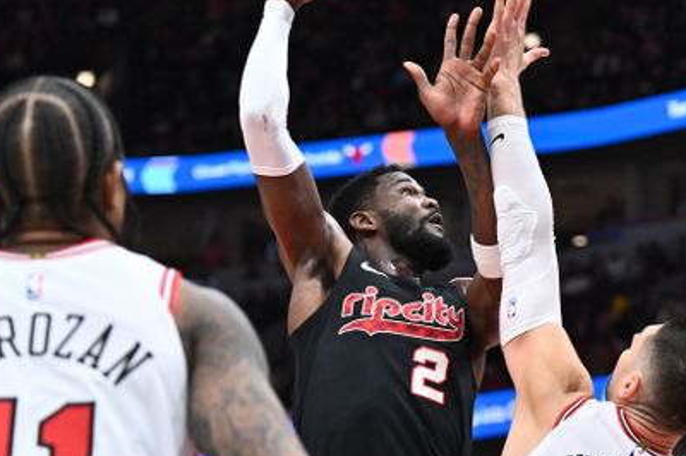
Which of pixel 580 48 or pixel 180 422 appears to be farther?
pixel 580 48

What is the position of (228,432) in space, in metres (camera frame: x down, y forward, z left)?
(0.32, 2.79, 0.18)

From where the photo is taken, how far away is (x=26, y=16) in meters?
32.9

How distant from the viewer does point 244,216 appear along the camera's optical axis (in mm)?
32066

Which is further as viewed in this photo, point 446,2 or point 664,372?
point 446,2

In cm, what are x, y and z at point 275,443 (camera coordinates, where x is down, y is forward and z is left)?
(33, 278, 10)

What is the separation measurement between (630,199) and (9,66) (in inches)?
440

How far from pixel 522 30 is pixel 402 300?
2.75 feet

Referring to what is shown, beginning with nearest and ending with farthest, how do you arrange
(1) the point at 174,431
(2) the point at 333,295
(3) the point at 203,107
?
(1) the point at 174,431, (2) the point at 333,295, (3) the point at 203,107

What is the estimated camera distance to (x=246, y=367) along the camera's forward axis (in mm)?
2855

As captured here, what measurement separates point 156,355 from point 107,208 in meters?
0.31

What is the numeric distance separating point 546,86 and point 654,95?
8.13ft

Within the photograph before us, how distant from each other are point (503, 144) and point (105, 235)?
1.90 meters

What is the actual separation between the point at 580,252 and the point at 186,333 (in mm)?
25046

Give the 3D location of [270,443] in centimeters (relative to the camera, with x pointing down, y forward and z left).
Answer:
(33, 278, 11)

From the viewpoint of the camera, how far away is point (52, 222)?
2951 mm

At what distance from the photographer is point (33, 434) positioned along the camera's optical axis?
2710 mm

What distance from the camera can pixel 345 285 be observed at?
5197 mm

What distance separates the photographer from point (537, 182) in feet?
15.1

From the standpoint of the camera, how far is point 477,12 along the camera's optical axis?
531cm

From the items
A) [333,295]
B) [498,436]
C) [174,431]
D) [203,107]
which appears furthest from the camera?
[203,107]

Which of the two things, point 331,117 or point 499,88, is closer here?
point 499,88

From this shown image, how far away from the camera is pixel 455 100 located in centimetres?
499
